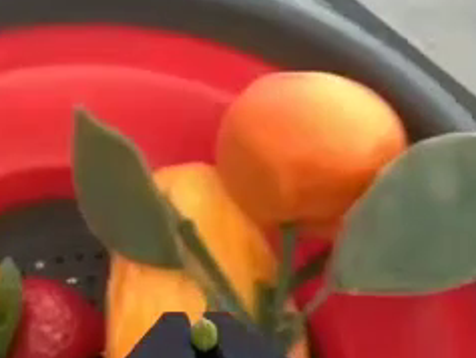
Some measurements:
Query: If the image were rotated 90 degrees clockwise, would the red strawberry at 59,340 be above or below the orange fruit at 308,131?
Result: above
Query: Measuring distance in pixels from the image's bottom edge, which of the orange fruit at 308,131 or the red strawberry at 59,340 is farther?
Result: the orange fruit
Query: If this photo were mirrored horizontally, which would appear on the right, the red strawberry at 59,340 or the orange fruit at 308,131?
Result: the red strawberry
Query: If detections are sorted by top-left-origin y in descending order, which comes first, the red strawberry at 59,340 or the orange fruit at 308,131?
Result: the red strawberry
